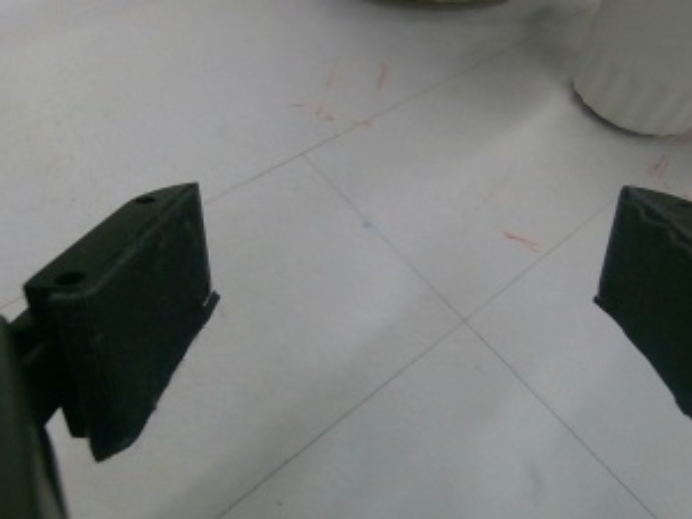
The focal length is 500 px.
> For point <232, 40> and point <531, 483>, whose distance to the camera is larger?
Point <232, 40>
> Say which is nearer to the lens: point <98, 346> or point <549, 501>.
Point <98, 346>
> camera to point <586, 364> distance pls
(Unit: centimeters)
15.7 cm
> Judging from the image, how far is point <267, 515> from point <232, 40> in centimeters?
20.5 cm
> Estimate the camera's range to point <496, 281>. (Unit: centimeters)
17.3 cm
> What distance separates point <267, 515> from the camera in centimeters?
13.1 cm
